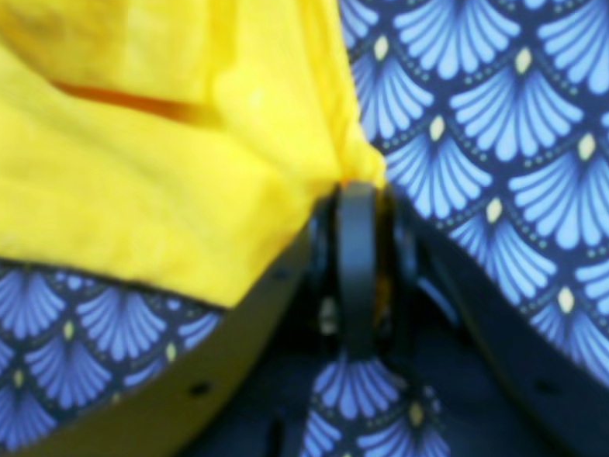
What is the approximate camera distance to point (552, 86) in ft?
0.322

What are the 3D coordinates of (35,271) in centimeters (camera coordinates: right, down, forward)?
(-8.5, 1.4, 15.3)

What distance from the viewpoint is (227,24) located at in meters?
0.132

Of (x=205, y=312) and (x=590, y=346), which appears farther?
(x=205, y=312)

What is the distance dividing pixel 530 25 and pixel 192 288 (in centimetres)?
11.5

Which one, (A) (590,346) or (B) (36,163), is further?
(B) (36,163)

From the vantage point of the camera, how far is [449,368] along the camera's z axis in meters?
0.076

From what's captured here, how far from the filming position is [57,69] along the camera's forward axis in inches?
5.49

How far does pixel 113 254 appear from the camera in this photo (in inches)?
5.57

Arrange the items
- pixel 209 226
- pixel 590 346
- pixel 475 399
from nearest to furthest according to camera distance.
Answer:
pixel 475 399 → pixel 590 346 → pixel 209 226

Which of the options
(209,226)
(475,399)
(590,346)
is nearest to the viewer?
(475,399)

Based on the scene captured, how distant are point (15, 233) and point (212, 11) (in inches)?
3.67

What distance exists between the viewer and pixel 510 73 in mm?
102

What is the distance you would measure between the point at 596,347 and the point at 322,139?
0.291 feet

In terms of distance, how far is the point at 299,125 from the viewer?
119 mm

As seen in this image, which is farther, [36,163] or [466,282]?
[36,163]

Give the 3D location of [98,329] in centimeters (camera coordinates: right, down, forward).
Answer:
(-6.3, 3.2, 14.5)

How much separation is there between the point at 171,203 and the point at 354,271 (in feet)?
0.209

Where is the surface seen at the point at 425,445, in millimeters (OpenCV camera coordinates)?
(32, 59, 109)

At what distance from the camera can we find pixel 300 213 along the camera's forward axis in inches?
4.67

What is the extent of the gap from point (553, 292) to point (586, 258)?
11mm

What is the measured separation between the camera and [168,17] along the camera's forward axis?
133 millimetres

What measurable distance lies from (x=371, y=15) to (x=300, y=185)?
50 millimetres
